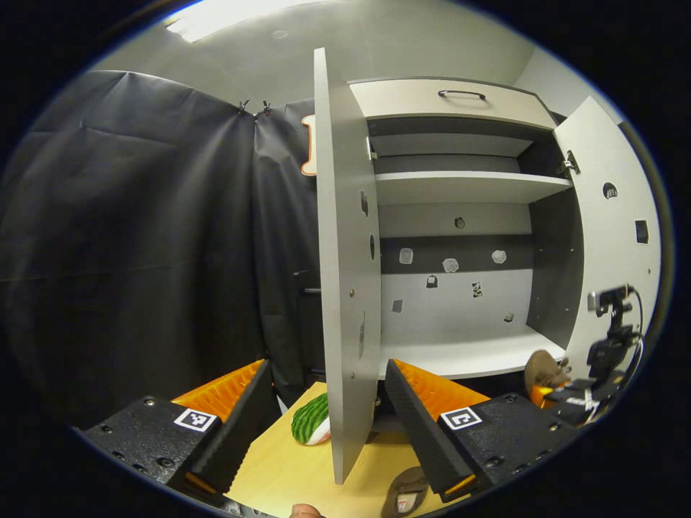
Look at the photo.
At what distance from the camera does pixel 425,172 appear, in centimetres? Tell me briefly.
In camera coordinates, pixel 425,172 has a depth of 39.6 cm.

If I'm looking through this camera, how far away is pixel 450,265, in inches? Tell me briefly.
Looking through the camera, pixel 450,265 is about 25.5 in away.

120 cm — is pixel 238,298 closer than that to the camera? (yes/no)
Yes.

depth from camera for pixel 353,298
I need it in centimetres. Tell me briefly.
Relative to the camera, pixel 353,298 sits at a depth of 22.0 cm.

